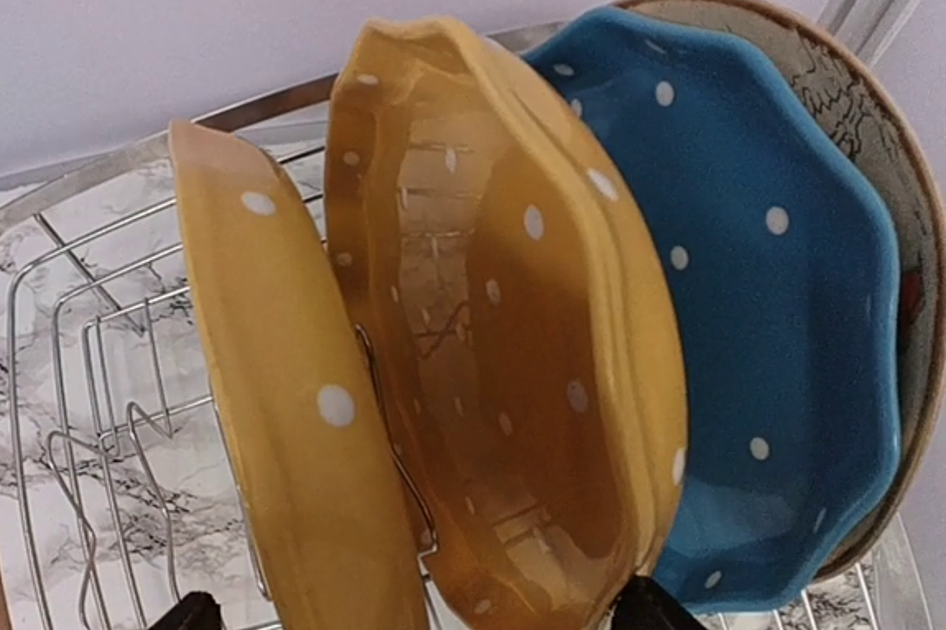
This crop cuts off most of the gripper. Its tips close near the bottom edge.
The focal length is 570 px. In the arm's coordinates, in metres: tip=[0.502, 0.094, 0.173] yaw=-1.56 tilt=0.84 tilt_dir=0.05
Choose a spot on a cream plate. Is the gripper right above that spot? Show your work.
Cream plate: pixel (881, 160)
Going straight down, the gripper lands at: (412, 624)
Offset right in the picture ≈ 0.099 m
Offset up in the picture ≈ 0.077 m
Picture right, in the arm's axes = (cos(yaw), sin(yaw)) = (cos(-1.56), sin(-1.56)) = (0.011, -1.000)
Picture up, in the arm's axes = (-sin(yaw), cos(yaw)) = (1.000, 0.011)
Move = offset right · picture right + offset up · picture up = 0.099 · (0.011, -1.000) + 0.077 · (1.000, 0.011) = (0.078, -0.098) m
Goal = tip + move = (0.502, 0.094) + (0.078, -0.098) = (0.580, -0.004) m
Distance to move = √(0.078² + (-0.098)²) = 0.125 m
Lined up (within 0.02 m)? 0.125 ≥ 0.02, so no
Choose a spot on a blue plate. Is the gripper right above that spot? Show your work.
Blue plate: pixel (765, 306)
Going straight down, the gripper lands at: (412, 624)
Offset right in the picture ≈ 0.093 m
Offset up in the picture ≈ 0.067 m
Picture right, in the arm's axes = (cos(yaw), sin(yaw)) = (cos(-1.56), sin(-1.56)) = (0.011, -1.000)
Picture up, in the arm's axes = (-sin(yaw), cos(yaw)) = (1.000, 0.011)
Move = offset right · picture right + offset up · picture up = 0.093 · (0.011, -1.000) + 0.067 · (1.000, 0.011) = (0.068, -0.092) m
Goal = tip + move = (0.502, 0.094) + (0.068, -0.092) = (0.570, 0.002) m
Distance to move = √(0.068² + (-0.092)²) = 0.114 m
Lined up (within 0.02 m)? 0.114 ≥ 0.02, so no
